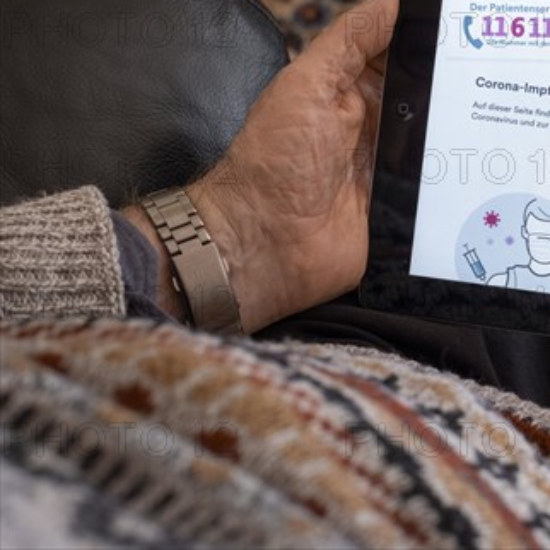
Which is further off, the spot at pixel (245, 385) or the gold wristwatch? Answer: the gold wristwatch
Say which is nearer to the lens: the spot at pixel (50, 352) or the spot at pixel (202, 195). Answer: the spot at pixel (50, 352)
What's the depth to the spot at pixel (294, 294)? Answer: 73.9 centimetres
